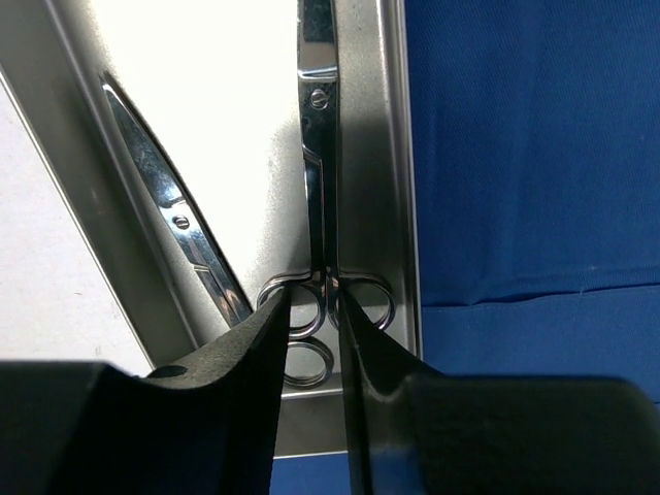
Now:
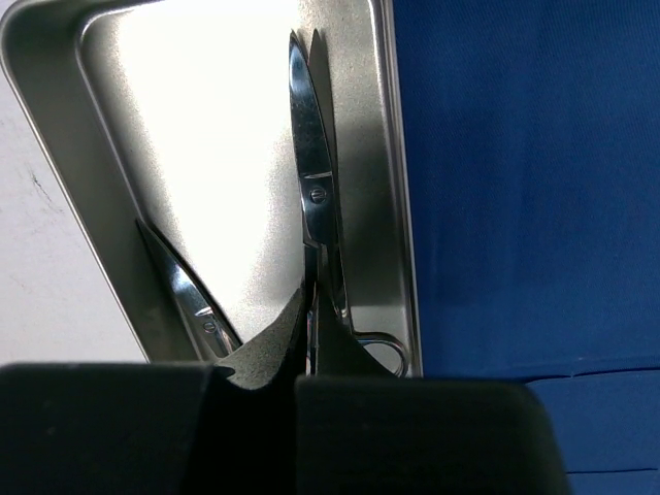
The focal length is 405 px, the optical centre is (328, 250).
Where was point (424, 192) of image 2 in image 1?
[422, 47]
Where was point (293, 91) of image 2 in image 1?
out of view
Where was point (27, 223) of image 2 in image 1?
out of view
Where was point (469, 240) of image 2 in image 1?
[474, 114]
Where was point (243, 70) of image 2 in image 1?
out of view
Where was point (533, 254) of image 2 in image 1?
[547, 133]
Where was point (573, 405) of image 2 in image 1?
[581, 327]
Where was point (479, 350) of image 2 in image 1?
[479, 258]
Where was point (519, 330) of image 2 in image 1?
[526, 233]
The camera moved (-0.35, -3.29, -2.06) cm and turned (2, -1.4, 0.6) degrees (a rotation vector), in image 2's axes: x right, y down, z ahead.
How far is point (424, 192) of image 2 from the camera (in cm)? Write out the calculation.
Same point in image 1: (422, 47)
Lens distortion: small
With the camera's turn undone = (422, 47) rotated by (-2, 1.4, -0.6) degrees = (429, 62)
Disparity in y = 62 - 192 = -130 px
Pixels from centre = 62 - 250 = -188 px
Depth = (focal length × move down - pixels from centre × move ahead) / disparity = (405 × (-3.29) - (-188) × (-2.06)) / (-130) = (-1332.45 - 387.28) / (-130) = -1719.73 / (-130) = 13.2 cm
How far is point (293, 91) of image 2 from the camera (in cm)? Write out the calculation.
Same point in image 1: out of view, so can't triangulate
Depth ≈ 11.4 cm
